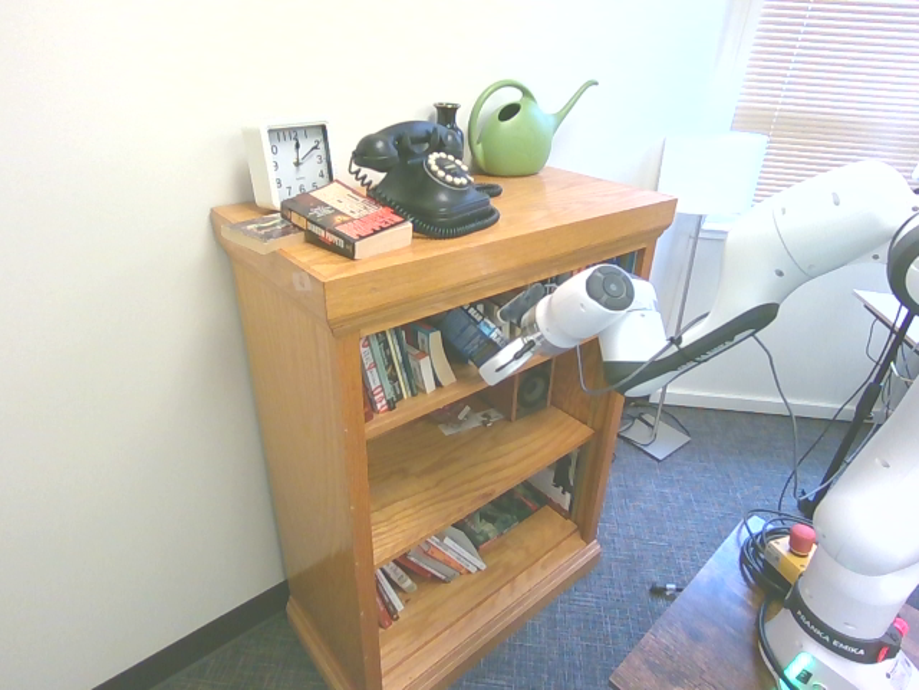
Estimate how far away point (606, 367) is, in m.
0.842
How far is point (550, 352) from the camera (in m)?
0.885
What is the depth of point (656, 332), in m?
0.822
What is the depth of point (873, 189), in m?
0.586
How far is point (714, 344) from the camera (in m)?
0.734
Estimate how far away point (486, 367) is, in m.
0.909
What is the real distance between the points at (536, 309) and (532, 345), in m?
0.057
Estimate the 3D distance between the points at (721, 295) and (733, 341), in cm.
6.8
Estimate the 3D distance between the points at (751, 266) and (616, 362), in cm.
22.3
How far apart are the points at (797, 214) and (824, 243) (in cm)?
4.2
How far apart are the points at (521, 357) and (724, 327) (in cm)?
29.5
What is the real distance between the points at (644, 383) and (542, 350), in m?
0.160
